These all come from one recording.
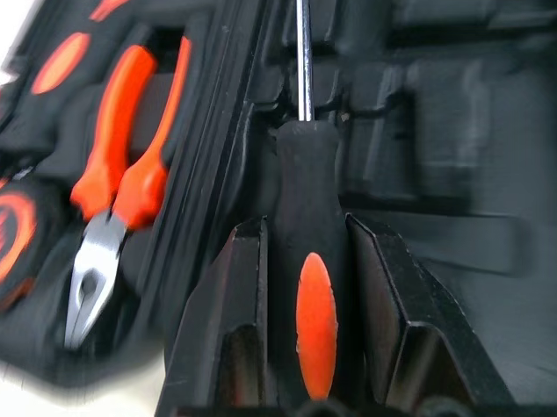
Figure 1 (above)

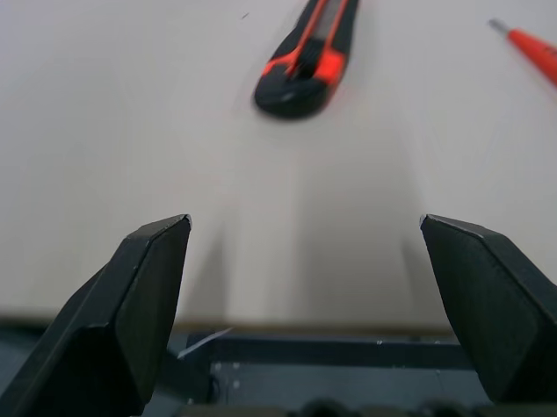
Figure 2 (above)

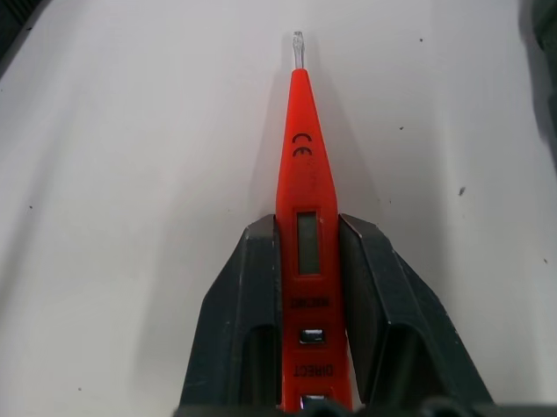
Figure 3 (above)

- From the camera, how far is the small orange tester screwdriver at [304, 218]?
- 87 mm
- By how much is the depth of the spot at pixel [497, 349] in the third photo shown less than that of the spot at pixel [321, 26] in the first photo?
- 47 mm
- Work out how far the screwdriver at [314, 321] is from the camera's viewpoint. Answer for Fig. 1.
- 73 mm
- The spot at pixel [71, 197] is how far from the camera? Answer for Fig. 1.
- 146 mm
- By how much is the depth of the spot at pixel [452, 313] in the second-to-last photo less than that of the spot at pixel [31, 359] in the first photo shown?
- 37 mm
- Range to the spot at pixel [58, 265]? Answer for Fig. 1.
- 136 mm
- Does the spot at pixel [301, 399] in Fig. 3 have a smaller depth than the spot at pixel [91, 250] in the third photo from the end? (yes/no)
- yes
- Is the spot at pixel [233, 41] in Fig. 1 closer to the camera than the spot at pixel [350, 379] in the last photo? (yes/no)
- no
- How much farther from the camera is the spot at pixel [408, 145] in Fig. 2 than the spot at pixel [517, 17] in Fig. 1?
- 34 mm
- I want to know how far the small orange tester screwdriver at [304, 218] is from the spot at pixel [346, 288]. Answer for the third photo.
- 20 mm
